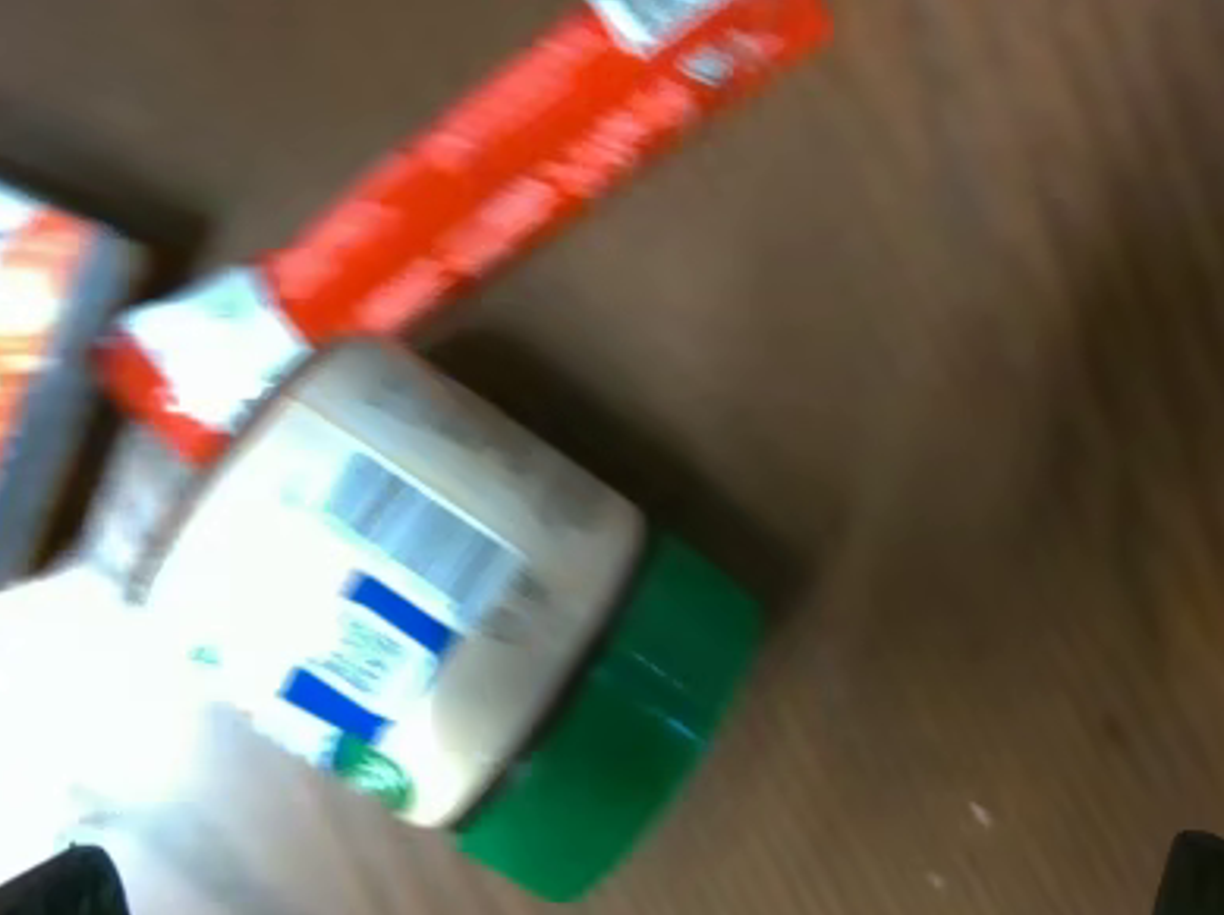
Prompt: Give me a length estimate for the green lid.
Response: around 0.060 m

